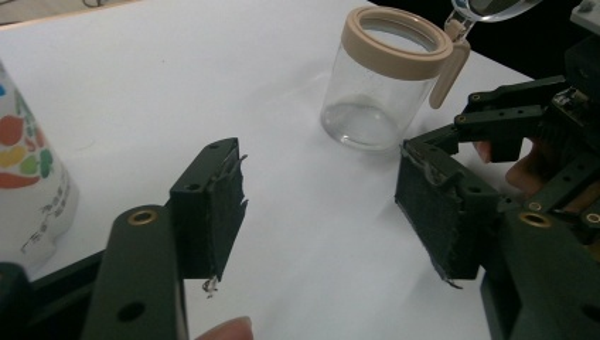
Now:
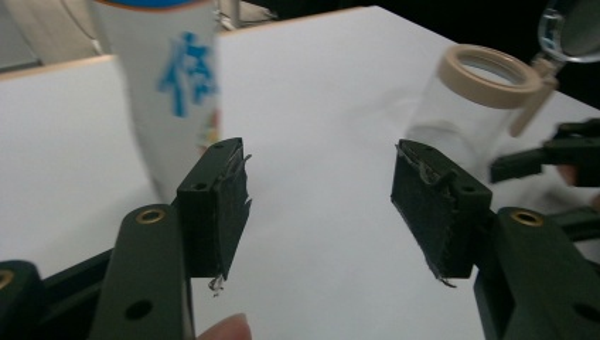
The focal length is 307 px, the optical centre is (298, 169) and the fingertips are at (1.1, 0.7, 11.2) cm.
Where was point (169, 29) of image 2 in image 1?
out of view
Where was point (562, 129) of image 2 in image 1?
[472, 100]
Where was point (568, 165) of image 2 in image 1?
[483, 140]
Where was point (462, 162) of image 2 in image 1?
[385, 139]
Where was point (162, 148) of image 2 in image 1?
out of view
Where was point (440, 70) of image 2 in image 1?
[346, 40]
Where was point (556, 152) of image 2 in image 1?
[470, 127]
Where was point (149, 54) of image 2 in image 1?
out of view
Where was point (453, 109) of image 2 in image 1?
[368, 82]
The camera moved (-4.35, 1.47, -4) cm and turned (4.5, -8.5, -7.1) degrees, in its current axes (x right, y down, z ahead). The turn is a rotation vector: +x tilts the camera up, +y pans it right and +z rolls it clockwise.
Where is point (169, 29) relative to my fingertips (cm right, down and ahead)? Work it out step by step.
Same point in image 1: out of view, so can't triangulate
Depth by eye ≈ 13.3 cm
Right of the camera = (x - centre x) * depth / focal length = (169 - 298) * 13.3 / 307 = -5.6 cm
Down from the camera = (y - centre y) * depth / focal length = (29 - 169) * 13.3 / 307 = -6.1 cm
From the fingertips = (right, down, depth) - fingertips = (-5.6, -6.1, 13.3) - (1.1, 0.7, 11.2) = (-6.7, -6.8, 2.1) cm
Between the fingers? no
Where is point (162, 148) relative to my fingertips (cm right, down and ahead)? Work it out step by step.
Same point in image 1: out of view, so can't triangulate
Depth by eye ≈ 16.8 cm
Right of the camera = (x - centre x) * depth / focal length = (162 - 298) * 16.8 / 307 = -7.4 cm
Down from the camera = (y - centre y) * depth / focal length = (148 - 169) * 16.8 / 307 = -1.1 cm
From the fingertips = (right, down, depth) - fingertips = (-7.4, -1.1, 16.8) - (1.1, 0.7, 11.2) = (-8.5, -1.8, 5.6) cm
Between the fingers? no
